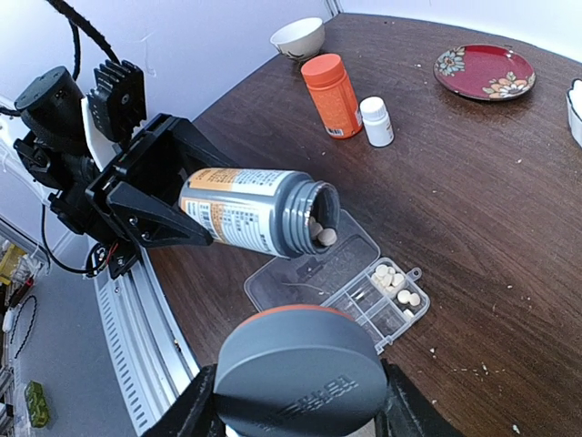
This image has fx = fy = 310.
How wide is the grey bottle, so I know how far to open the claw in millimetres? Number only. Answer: 48
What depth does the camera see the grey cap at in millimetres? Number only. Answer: 70
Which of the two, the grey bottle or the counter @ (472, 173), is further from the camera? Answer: counter
